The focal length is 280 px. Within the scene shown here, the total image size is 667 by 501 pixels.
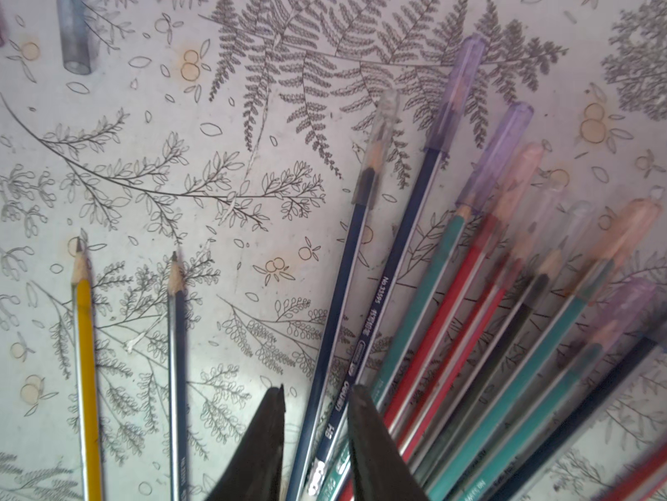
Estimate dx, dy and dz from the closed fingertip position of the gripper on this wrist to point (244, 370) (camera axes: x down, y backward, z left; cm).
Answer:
(0.2, -3.3, 3.5)

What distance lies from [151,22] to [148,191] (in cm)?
7.4

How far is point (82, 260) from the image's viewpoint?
0.400 feet

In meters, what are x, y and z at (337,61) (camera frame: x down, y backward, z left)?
(-0.081, -0.128, -0.001)

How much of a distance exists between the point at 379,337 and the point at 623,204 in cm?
12.0

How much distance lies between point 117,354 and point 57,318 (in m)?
0.034

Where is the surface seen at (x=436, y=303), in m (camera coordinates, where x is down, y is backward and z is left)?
(0.022, -0.132, -0.046)

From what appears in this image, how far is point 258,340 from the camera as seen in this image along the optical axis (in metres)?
0.129

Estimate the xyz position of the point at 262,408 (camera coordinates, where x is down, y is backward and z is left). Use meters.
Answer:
(0.043, -0.082, 0.021)

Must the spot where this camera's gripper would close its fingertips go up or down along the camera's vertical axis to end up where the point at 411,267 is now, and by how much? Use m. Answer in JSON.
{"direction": "up", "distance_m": 0.042}

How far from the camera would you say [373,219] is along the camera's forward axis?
0.426 ft

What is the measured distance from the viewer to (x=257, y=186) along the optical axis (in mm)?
128

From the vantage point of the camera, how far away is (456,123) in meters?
0.127

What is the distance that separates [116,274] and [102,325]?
24 mm

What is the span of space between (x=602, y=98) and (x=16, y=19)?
274 mm

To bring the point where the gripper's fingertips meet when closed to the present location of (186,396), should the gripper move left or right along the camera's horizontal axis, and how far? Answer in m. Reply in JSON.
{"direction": "left", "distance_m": 0.063}

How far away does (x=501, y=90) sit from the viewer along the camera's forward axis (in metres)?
0.131

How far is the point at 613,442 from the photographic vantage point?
0.134m

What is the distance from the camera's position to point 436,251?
129 mm

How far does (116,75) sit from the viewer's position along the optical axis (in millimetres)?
125

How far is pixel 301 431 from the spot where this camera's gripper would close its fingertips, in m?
0.040

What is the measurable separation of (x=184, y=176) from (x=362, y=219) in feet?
0.276
